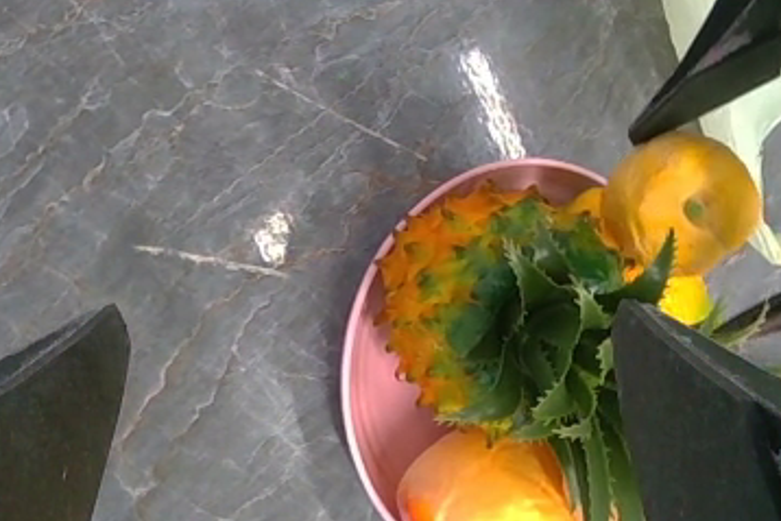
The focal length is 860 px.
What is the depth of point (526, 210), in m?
0.320
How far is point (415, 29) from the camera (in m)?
0.412
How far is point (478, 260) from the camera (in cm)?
30.8
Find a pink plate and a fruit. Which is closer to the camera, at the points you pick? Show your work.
Pink plate: at (391, 432), depth ≈ 39.0 cm
Fruit: at (681, 184), depth ≈ 33.2 cm
Depths: 33.2 < 39.0
Answer: fruit
